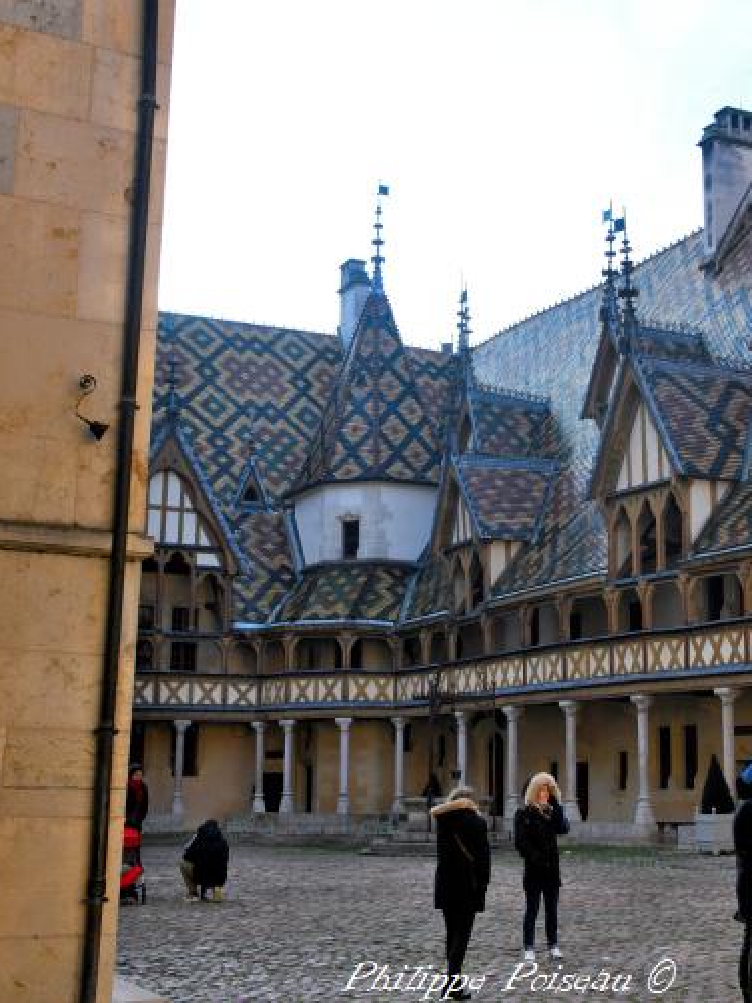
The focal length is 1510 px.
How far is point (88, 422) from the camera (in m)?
8.383
